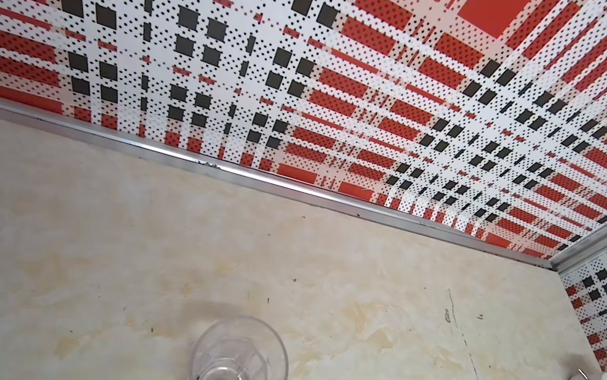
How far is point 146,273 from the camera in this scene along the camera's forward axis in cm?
40.6

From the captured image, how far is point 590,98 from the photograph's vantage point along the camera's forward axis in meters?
0.48

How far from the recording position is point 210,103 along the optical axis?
0.52 metres

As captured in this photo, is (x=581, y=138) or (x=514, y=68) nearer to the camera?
(x=514, y=68)

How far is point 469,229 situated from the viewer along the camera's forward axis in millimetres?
708

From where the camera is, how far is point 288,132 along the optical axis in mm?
552

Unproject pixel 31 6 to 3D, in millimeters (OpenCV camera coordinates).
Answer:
(-282, -176, 423)

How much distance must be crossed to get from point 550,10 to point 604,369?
2.279 ft

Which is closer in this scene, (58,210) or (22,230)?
(22,230)

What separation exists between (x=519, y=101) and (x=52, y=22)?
23.54 inches

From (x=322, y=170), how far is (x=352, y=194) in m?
0.08

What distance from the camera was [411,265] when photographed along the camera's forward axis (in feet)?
1.86

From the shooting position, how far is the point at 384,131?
0.55m

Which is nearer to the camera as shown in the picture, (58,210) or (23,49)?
(58,210)

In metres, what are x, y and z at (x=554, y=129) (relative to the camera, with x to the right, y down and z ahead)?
(0.409, -0.091, 0.531)

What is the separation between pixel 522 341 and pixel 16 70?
0.83 metres

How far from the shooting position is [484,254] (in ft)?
2.15

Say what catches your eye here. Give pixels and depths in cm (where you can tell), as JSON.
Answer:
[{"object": "table", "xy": [57, 270], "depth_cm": 37.6}, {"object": "lone glass", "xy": [237, 368]}]
